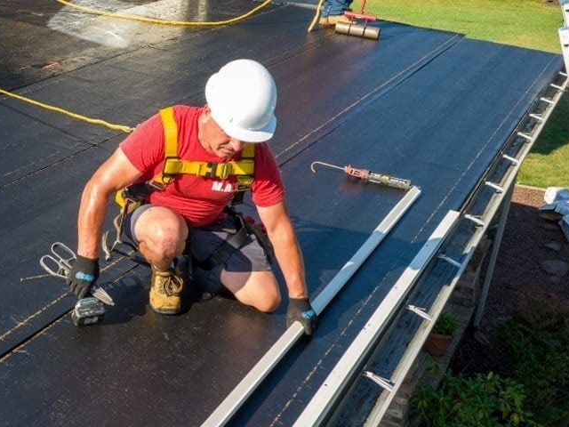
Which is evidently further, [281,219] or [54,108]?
[54,108]

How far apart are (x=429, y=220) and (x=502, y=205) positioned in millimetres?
2981

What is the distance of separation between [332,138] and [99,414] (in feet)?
12.3

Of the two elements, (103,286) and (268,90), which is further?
(103,286)

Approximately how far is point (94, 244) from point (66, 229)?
1.09 meters

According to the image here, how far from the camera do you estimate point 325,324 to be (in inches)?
150

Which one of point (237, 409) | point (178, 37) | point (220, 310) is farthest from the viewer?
point (178, 37)

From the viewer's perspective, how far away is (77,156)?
5.20 metres

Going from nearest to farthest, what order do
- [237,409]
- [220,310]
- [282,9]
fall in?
[237,409]
[220,310]
[282,9]

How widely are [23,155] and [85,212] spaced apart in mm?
2189

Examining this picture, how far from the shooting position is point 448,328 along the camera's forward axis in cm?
674

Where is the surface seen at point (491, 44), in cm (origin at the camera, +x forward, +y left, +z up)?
(987, -289, 235)

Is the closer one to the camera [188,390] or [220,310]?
[188,390]

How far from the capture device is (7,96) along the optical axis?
20.1 feet

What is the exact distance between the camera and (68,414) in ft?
9.66

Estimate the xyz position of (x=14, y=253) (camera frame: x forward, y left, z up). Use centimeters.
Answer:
(399, 150, -22)

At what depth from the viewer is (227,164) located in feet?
11.0

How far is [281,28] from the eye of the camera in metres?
9.46

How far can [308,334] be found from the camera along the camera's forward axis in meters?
3.64

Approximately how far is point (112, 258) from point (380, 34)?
6705 millimetres

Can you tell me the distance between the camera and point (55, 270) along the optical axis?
3.85 meters

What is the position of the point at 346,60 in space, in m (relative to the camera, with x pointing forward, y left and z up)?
(8.37, -0.73, 1.80)

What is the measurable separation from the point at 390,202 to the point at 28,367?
2.92m
